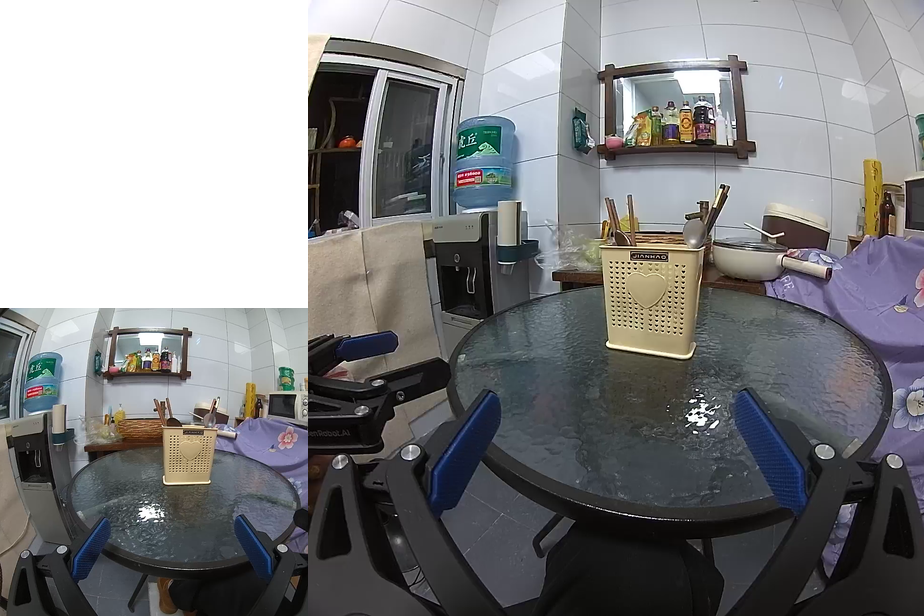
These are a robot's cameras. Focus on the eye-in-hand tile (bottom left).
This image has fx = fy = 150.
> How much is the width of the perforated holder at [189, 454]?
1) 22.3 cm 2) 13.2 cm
2) 13.2 cm
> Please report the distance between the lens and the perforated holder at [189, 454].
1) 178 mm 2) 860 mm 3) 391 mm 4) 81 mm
3) 391 mm
